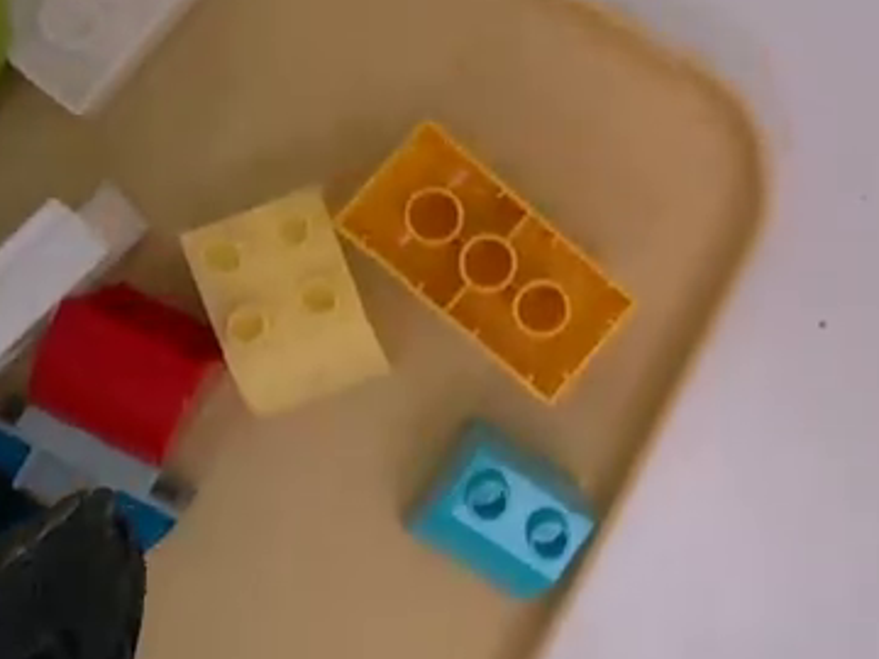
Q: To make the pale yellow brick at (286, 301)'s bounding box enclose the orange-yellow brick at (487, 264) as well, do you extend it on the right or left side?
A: right
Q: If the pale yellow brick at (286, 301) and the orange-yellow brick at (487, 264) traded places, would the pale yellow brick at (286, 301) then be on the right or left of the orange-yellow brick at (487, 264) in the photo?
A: right
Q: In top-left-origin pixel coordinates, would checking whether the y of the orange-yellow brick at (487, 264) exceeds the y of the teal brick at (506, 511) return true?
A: no
